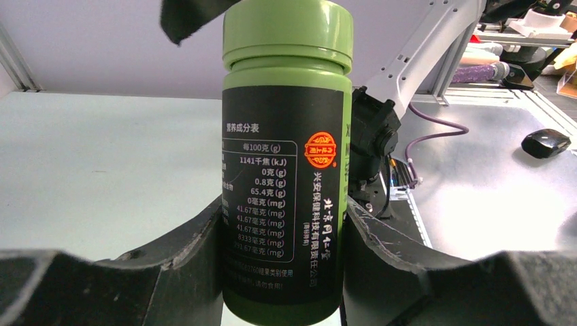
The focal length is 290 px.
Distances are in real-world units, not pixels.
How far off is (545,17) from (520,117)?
701mm

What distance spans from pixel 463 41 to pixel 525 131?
243 millimetres

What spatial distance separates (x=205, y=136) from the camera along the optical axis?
22.75 inches

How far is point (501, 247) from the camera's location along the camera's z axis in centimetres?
42.1

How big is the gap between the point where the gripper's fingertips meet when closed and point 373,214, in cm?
32.9

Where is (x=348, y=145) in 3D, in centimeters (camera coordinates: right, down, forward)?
(2.1, -0.7, 10.9)

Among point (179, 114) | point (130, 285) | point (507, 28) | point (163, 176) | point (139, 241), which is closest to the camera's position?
point (130, 285)

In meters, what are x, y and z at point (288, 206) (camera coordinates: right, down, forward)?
(-0.001, 0.014, 0.097)

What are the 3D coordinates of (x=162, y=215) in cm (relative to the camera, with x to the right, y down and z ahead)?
(-19.1, 7.8, 43.6)

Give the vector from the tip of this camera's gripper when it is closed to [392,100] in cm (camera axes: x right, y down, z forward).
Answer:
(13.9, -10.3, 24.4)

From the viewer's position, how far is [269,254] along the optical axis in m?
0.098

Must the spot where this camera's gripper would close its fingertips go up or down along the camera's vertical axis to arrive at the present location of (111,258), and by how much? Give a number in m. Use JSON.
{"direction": "down", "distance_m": 0.107}

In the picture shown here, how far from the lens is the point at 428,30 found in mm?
393

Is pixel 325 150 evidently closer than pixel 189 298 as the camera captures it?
No

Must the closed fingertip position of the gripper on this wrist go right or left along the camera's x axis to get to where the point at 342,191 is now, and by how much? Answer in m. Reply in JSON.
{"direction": "right", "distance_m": 0.021}

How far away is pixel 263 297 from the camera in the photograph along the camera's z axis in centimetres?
10.0

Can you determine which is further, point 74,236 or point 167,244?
point 74,236

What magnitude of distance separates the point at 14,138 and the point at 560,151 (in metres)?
1.058

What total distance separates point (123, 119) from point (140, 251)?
0.626m

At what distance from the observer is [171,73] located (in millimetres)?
712

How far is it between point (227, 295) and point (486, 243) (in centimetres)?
44.9

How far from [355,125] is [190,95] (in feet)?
1.643

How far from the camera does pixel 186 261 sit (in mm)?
74

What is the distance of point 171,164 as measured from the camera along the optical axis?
0.518 metres

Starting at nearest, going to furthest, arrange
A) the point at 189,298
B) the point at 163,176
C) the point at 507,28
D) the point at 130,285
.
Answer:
the point at 130,285 → the point at 189,298 → the point at 163,176 → the point at 507,28

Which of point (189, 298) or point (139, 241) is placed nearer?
point (189, 298)

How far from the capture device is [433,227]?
0.442 metres
